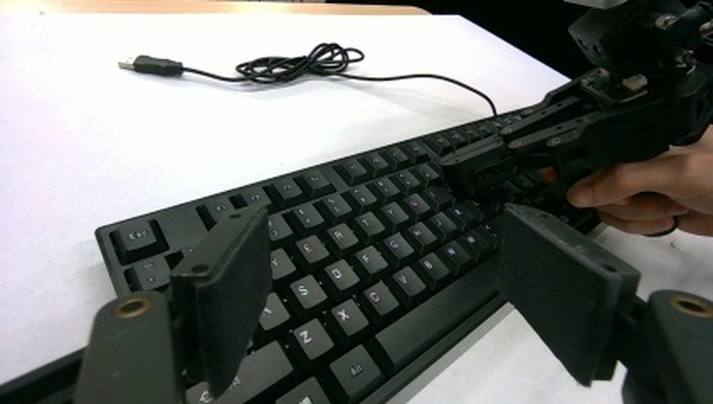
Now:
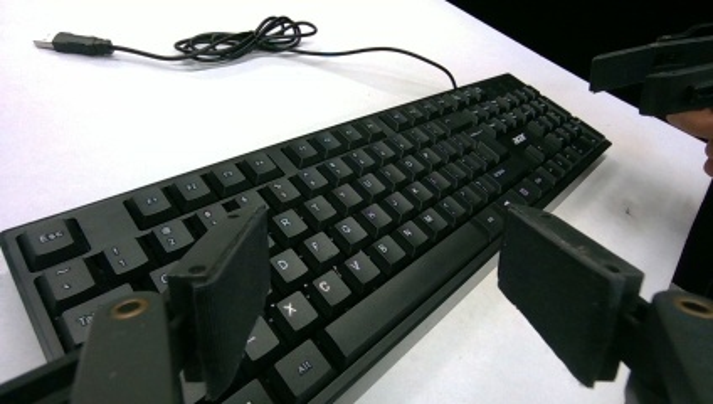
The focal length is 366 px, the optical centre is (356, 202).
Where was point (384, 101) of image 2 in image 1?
[427, 126]
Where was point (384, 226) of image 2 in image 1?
[429, 244]
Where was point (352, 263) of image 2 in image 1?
[399, 277]
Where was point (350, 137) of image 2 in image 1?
[397, 158]
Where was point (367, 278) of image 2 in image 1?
[414, 292]
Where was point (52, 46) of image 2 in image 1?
[133, 67]
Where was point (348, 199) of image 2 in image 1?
[396, 217]
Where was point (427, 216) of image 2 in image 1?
[470, 237]
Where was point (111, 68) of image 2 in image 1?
[180, 87]
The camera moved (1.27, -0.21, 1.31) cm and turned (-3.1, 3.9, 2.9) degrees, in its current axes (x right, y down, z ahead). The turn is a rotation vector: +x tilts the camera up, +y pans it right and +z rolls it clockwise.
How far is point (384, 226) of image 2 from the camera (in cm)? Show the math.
In image 1: (429, 244)
Lens distortion: small
Without the rotation = (429, 244) rotated by (3.1, -3.9, -2.9) degrees = (405, 221)
Parallax in x = 405 - 384 = 21 px
Pixels from centre = 405 - 356 = 49 px
Depth = (focal length * move right - pixels from centre * move ahead) / parallax = (366 * 1.27 - 49 * 1.31) / 21 = (464.82 - 64.19) / 21 = 400.63 / 21 = 19.1 cm
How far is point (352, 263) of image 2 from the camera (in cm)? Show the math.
In image 1: (399, 277)
Lens distortion: small
Without the rotation = (399, 277) rotated by (3.1, -3.9, -2.9) degrees = (377, 255)
Parallax in x = 377 - 352 = 25 px
Pixels from centre = 377 - 356 = 21 px
Depth = (focal length * move right - pixels from centre * move ahead) / parallax = (366 * 1.27 - 21 * 1.31) / 25 = (464.82 - 27.51) / 25 = 437.31 / 25 = 17.5 cm
